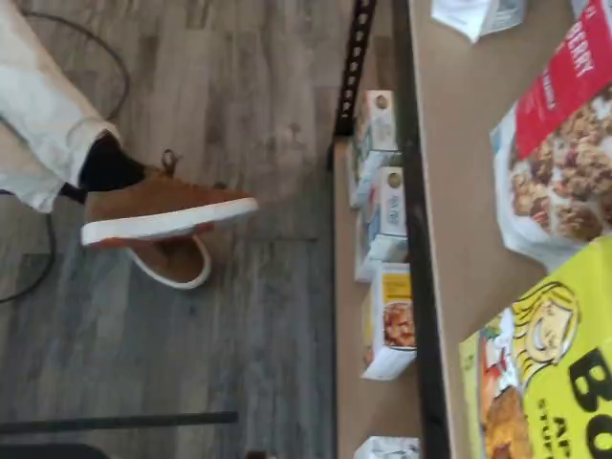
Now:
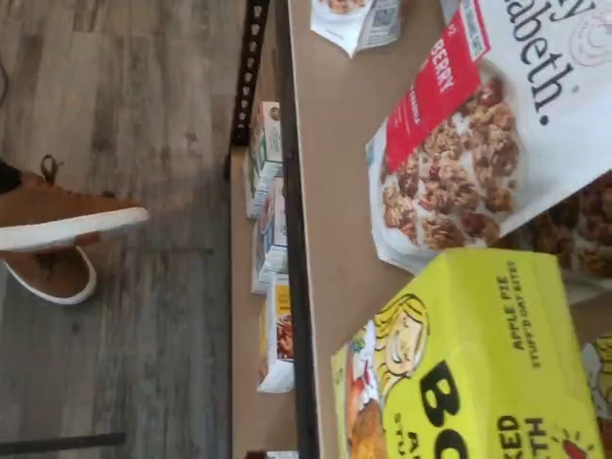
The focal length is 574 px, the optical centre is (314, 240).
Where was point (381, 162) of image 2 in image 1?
[509, 148]
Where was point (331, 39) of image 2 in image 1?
[453, 25]
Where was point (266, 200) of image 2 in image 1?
[371, 189]
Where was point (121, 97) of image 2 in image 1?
[231, 92]
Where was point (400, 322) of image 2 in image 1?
[543, 310]
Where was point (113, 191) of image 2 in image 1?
[224, 182]
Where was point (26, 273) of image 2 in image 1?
[148, 259]
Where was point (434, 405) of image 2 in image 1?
[586, 392]
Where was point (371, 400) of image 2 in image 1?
[509, 386]
